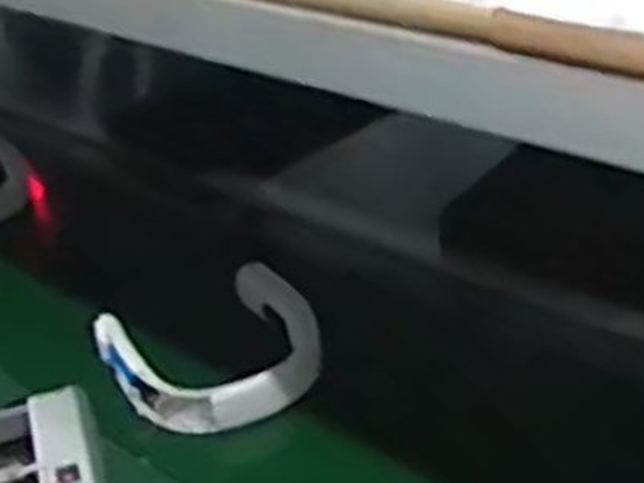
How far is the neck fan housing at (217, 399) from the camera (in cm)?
108.5
